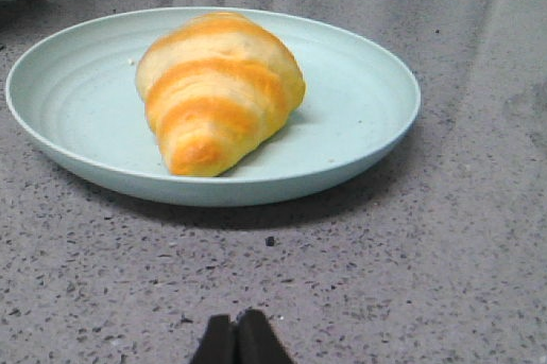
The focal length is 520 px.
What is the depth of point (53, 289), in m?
0.18
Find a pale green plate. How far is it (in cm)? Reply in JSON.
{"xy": [354, 105], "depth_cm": 28.6}
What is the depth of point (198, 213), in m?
0.21
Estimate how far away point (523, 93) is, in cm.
31.9
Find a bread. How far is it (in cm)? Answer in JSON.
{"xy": [217, 89], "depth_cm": 22.6}
